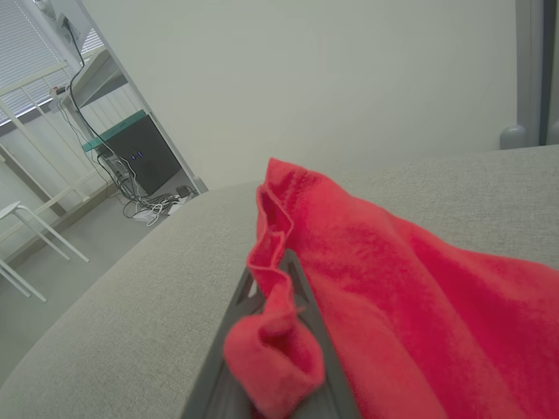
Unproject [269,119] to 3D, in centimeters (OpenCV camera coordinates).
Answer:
(-2.8, -23.9, 78.7)

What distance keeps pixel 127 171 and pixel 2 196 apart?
1092 millimetres

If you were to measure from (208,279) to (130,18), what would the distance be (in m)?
0.86

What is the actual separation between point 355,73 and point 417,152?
0.695ft

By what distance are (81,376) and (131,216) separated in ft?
5.62

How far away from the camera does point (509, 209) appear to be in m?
0.21

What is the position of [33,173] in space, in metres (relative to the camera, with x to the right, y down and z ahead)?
(-1.913, -0.282, 2.135)

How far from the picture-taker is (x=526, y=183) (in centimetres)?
22.9

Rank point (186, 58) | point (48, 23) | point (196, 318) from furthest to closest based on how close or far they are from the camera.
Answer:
point (48, 23), point (186, 58), point (196, 318)

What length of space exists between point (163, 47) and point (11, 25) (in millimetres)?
2137

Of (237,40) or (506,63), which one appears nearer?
(506,63)

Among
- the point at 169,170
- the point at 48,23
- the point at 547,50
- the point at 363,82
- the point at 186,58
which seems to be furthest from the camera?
the point at 169,170

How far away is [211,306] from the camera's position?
0.25 meters

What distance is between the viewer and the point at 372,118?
64.6 cm

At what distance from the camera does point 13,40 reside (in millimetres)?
2008

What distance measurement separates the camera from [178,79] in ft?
2.81

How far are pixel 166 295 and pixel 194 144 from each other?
792mm

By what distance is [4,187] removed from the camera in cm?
199.1

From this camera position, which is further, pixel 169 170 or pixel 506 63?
pixel 169 170

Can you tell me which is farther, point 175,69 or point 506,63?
point 175,69

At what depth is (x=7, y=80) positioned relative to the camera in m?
2.03

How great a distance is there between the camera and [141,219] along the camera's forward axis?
1.60 metres

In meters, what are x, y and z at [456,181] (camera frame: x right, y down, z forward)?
(0.159, -0.025, 0.266)
